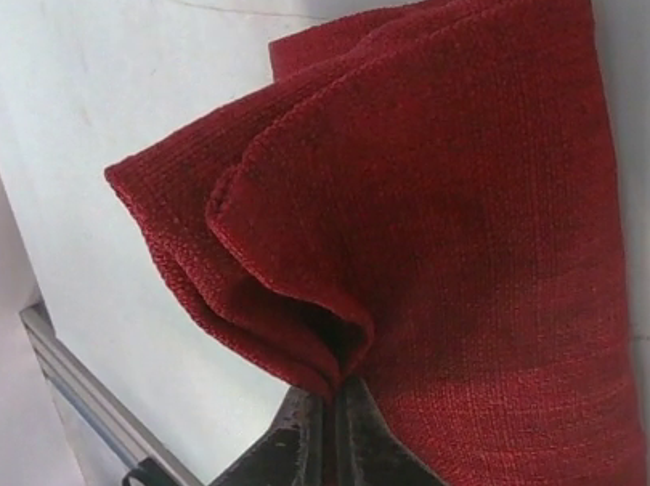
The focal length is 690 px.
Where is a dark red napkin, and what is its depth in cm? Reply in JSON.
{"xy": [376, 214], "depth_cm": 13.4}
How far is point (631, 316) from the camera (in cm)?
14.8
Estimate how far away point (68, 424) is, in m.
0.676
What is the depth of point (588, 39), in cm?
12.4
